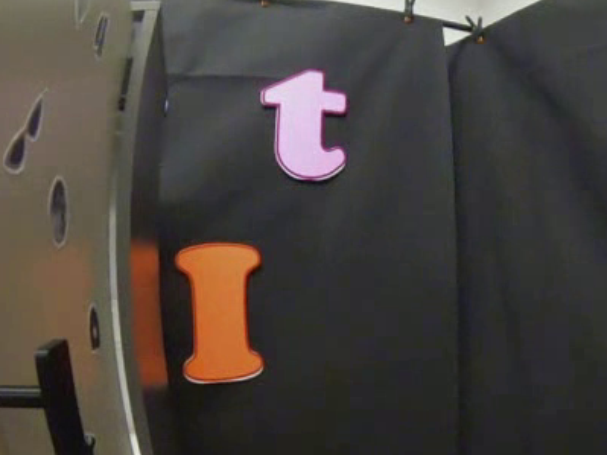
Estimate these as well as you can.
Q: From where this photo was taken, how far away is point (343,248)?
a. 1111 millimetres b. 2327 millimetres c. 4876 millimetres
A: a
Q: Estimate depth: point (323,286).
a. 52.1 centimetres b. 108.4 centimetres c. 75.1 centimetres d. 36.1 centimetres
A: b
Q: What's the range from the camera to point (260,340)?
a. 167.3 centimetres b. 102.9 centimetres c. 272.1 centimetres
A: b
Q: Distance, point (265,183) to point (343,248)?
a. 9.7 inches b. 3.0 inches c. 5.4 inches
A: a
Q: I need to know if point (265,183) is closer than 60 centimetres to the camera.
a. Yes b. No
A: b
